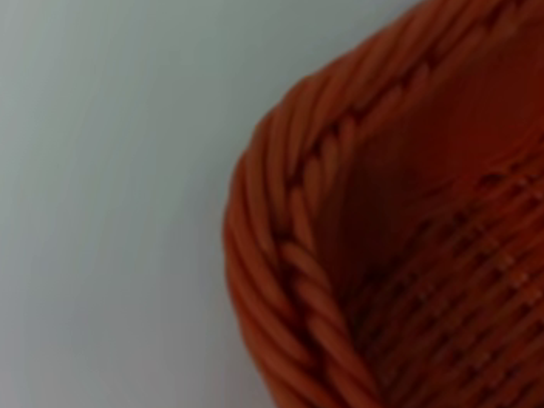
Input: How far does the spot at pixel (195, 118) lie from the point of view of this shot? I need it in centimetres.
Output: It's 24.6 centimetres away.
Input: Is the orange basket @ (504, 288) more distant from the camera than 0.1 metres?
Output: yes
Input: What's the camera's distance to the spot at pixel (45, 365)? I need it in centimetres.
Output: It's about 22.3 centimetres away.
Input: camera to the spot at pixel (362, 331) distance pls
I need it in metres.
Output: About 0.241 metres.
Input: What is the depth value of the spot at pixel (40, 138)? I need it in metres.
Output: 0.233 metres.
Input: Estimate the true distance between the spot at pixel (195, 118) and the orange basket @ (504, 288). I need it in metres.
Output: About 0.093 metres apart.
